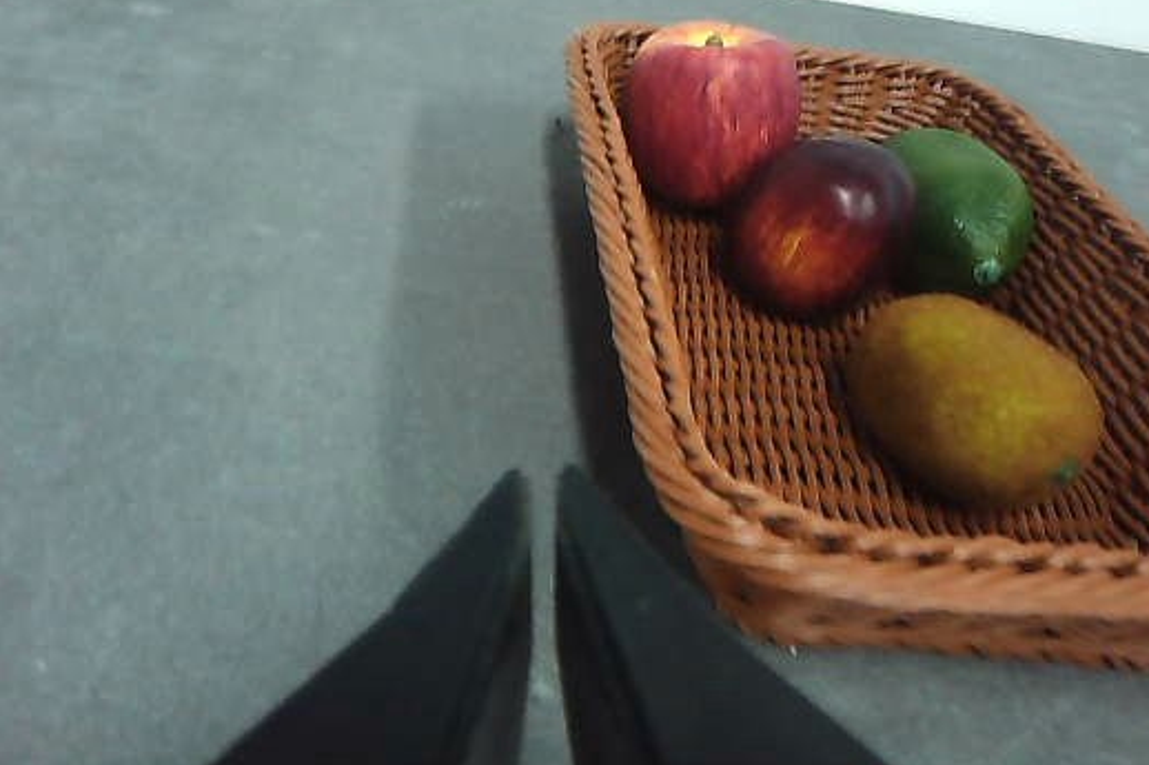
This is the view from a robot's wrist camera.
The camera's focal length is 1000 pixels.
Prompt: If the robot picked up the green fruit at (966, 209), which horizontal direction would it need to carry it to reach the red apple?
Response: Left

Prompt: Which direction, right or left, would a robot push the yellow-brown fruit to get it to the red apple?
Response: Left

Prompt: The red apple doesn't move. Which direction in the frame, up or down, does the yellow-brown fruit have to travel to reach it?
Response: Up

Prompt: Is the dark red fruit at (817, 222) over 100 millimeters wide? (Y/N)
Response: N

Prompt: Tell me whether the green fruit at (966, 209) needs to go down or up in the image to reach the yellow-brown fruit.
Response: Down

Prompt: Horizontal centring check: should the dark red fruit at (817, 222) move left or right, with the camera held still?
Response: Left

